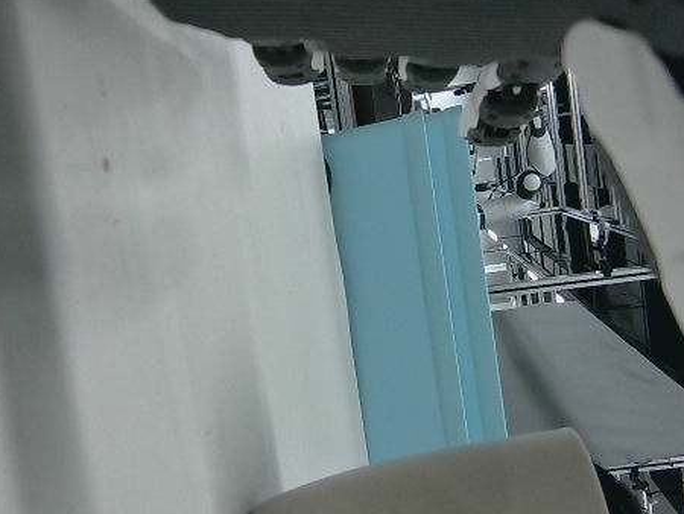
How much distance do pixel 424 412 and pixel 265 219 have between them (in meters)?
0.34

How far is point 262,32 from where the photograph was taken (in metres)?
0.10

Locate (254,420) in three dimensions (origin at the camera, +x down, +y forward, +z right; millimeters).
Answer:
(59, 258, -32)

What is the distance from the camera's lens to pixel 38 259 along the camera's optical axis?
0.412 feet

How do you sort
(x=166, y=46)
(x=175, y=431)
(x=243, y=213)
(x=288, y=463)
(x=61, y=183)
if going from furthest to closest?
(x=288, y=463)
(x=243, y=213)
(x=166, y=46)
(x=175, y=431)
(x=61, y=183)

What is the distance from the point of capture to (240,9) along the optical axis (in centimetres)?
9.1

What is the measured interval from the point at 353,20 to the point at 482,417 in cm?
54.9

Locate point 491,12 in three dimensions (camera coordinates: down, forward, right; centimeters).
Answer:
(-3.0, 8.6, 1.9)

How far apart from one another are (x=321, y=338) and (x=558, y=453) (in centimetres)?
24.3

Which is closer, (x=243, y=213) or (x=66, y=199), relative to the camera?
(x=66, y=199)

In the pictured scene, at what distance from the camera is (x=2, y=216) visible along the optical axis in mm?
116

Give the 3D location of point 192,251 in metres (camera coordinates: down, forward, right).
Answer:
(-0.002, 0.211, -0.044)

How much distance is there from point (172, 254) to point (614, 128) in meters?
0.14

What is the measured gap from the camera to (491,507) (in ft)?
0.66

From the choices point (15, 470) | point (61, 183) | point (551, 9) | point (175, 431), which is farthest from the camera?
point (175, 431)

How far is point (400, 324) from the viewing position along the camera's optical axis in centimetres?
59.9

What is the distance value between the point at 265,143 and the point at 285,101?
84 millimetres

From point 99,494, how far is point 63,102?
7.7 centimetres

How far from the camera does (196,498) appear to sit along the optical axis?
7.47 inches

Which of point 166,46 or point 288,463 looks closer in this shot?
point 166,46

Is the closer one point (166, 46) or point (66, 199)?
point (66, 199)

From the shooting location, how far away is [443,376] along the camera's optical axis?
0.60 meters

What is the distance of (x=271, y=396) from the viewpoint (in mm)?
287
